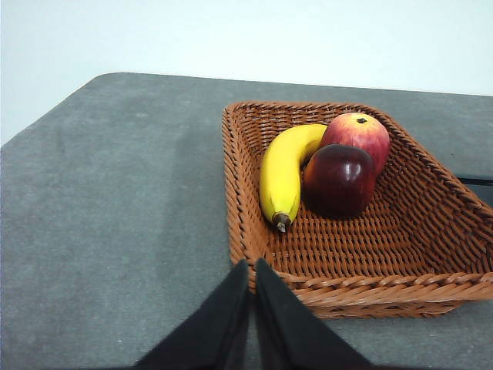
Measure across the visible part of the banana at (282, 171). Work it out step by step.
Physical span: about 3.9 cm
Edge pixels: (261, 164), (300, 177)
Span in pixels = sqrt((300 - 261)^2 + (177 - 164)^2) = 41 px
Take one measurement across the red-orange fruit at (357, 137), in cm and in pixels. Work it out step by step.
Physical span: about 6.6 cm
Edge pixels: (331, 122), (388, 155)
Span in pixels = sqrt((388 - 331)^2 + (155 - 122)^2) = 66 px
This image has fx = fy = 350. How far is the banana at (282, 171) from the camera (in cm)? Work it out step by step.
Depth = focal length * physical span / span in pixels = 350 * 3.9 / 41 = 33.3 cm
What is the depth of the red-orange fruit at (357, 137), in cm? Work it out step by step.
Depth = focal length * physical span / span in pixels = 350 * 6.6 / 66 = 35.0 cm
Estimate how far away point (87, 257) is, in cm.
28.0
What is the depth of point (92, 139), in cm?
45.0
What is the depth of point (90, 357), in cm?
21.3
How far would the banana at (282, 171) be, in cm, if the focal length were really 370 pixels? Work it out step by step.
Depth = focal length * physical span / span in pixels = 370 * 3.9 / 41 = 35.2 cm
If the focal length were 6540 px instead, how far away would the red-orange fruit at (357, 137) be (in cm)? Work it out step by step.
Depth = focal length * physical span / span in pixels = 6540 * 6.6 / 66 = 654.0 cm
